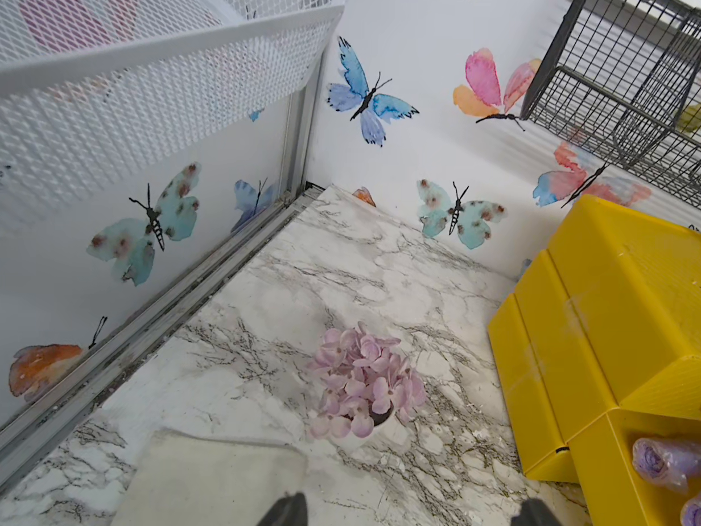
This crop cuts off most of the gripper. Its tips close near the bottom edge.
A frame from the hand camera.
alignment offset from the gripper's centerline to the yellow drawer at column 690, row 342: 21.0 centimetres to the right / 6.8 centimetres down
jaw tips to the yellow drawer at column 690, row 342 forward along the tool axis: 17.5 centimetres
